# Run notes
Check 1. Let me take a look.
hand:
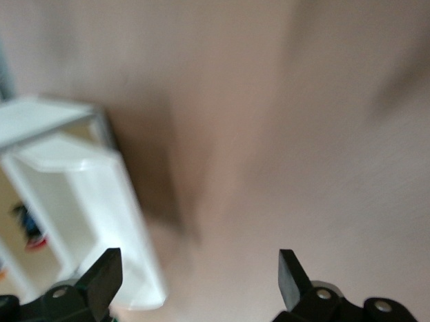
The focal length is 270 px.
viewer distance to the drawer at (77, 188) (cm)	47
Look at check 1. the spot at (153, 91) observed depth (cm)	35
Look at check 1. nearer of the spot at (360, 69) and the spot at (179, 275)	spot at (360, 69)
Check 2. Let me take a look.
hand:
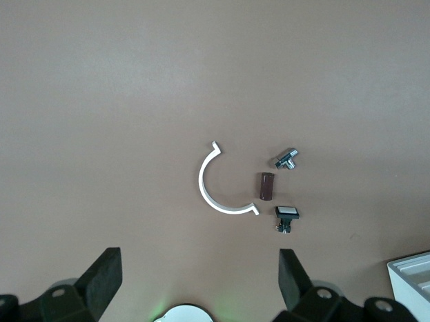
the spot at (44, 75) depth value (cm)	61
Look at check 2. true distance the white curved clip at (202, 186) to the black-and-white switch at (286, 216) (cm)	21
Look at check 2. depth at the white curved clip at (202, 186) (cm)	63
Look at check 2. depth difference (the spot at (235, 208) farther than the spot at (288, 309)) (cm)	53
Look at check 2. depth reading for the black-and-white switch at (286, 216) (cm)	62
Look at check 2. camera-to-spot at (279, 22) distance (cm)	57
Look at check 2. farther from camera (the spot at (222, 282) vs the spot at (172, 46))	spot at (222, 282)
